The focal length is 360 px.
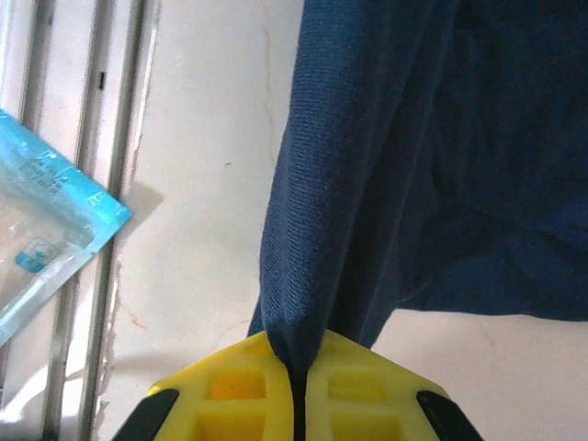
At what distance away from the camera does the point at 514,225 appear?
0.252m

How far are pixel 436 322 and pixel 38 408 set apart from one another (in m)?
0.251

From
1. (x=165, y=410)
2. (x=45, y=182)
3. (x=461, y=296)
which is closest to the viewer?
(x=165, y=410)

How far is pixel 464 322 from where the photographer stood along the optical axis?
25.9cm

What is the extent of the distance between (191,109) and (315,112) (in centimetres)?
16.2

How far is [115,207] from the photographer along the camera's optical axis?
19.9 centimetres

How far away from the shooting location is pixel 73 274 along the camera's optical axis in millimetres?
198

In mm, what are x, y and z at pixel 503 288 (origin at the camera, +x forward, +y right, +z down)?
(247, 145, 46)

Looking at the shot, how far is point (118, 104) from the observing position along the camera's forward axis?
0.202 metres

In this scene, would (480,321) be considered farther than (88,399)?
Yes

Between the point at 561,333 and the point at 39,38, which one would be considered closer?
the point at 39,38

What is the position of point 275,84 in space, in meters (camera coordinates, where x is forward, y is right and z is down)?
(0.223, -0.011, -0.084)

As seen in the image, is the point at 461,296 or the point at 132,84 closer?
the point at 132,84

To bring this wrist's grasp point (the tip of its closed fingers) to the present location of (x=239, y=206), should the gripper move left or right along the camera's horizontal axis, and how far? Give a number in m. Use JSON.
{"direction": "left", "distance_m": 0.033}

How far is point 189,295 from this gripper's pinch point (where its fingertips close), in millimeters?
136

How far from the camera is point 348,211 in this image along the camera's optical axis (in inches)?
2.89

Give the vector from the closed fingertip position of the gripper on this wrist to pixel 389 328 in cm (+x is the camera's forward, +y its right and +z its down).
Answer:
(15.1, 6.5, 4.0)

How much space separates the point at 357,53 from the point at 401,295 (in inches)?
7.25

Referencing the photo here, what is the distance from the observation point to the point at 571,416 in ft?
0.932

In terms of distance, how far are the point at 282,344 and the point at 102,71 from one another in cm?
19.6

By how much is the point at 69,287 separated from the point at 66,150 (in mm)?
76

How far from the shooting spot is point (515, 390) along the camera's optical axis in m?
0.271

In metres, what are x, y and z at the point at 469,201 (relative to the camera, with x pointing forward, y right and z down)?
(0.244, 0.121, -0.013)

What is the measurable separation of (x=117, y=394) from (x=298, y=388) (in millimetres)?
185

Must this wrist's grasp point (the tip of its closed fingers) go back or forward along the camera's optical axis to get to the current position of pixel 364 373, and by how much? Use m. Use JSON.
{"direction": "back", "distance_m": 0.023}

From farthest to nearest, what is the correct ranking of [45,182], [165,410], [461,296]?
[461,296] > [45,182] > [165,410]

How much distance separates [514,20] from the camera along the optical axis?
24.5 cm
